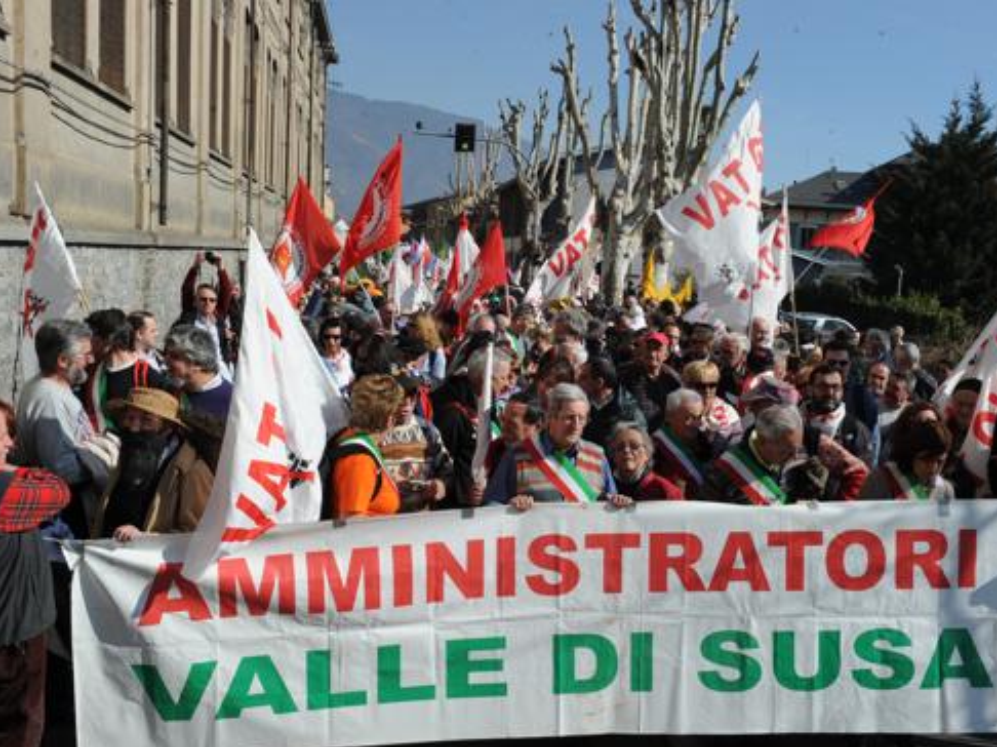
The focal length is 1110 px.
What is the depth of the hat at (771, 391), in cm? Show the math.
Opposite edges: (743, 391), (799, 399)
Real size ≈ 26.1 cm
Size in the image = √((799 − 743)² + (399 − 391)²) = 57 px
Distance from the camera = focal length × real size ÷ size in the image = 1110 × 26.1 ÷ 57 = 508.3 cm
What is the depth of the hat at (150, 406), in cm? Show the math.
Opposite edges: (108, 404), (182, 421)
Real size ≈ 31.2 cm
Size in the image = √((182 − 108)² + (421 − 404)²) = 76 px
Distance from the camera = focal length × real size ÷ size in the image = 1110 × 31.2 ÷ 76 = 455.7 cm
